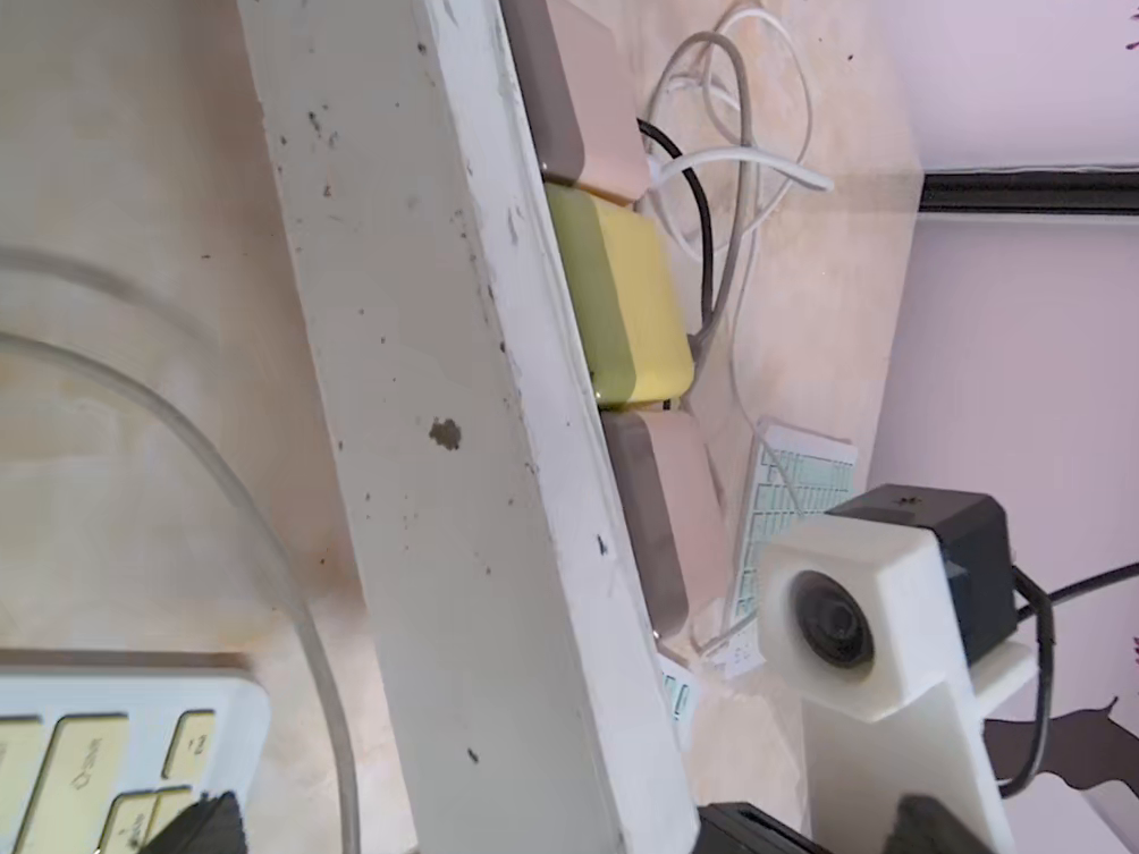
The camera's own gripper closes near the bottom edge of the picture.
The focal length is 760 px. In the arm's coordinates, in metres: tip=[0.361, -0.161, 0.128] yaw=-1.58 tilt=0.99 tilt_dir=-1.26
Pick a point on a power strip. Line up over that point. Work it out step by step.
Power strip: pixel (458, 378)
Spot straight below the gripper: (108, 610)
Error right in the image: about 0.015 m
Error up in the image: about 0.051 m
Image right, in the arm's axes = (cos(yaw), sin(yaw)) = (cos(-1.58), sin(-1.58)) = (-0.009, -1.000)
Image up, in the arm's axes = (-sin(yaw), cos(yaw)) = (1.000, -0.009)
Move = error right * image right + error up * image up = 0.015 * (-0.009, -1.000) + 0.051 * (1.000, -0.009) = (0.051, -0.015) m
Goal = tip + move = (0.361, -0.161) + (0.051, -0.015) = (0.412, -0.176) m
Length of the move = sqrt(0.051^2 + (-0.015)^2) = 0.053 m
Lined up before the move (within 0.02 m)? 0.053 >= 0.02, so no
